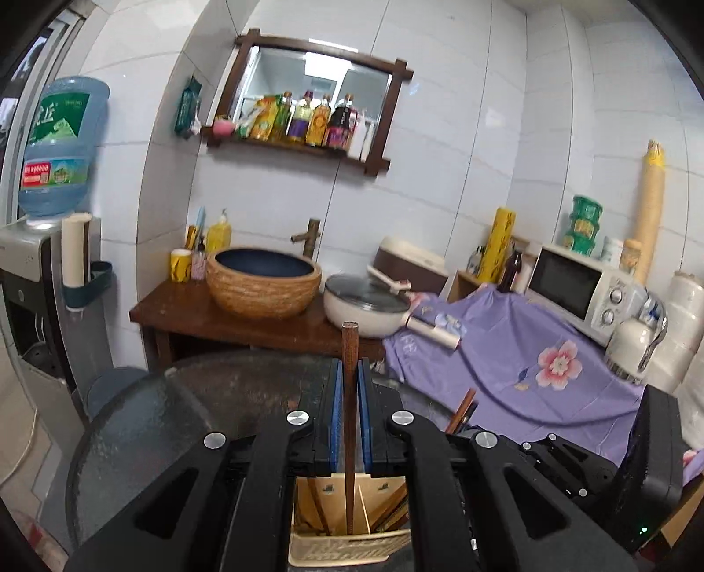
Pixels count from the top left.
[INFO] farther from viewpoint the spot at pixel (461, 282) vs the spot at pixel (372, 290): the spot at pixel (461, 282)
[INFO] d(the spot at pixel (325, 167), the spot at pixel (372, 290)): 0.542 m
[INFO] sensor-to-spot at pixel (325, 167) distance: 1.003 m
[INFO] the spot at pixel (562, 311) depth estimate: 0.759 m
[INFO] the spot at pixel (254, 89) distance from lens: 0.820 m
